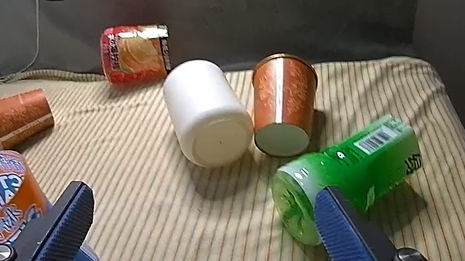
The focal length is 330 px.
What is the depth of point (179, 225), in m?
0.266
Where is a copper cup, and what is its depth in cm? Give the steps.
Location: (283, 78)
Opposite edges: (276, 155), (288, 54)
Size in pixels = √((288 - 276)² + (155 - 54)²) = 102 px
Physical size ≈ 10.3 cm
Depth = focal length × physical size / size in pixels = 330 × 10.3 / 102 = 33.3 cm
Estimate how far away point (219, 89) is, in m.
0.306
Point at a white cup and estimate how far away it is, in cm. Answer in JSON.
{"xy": [212, 123], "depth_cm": 27.9}
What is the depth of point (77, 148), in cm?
37.9
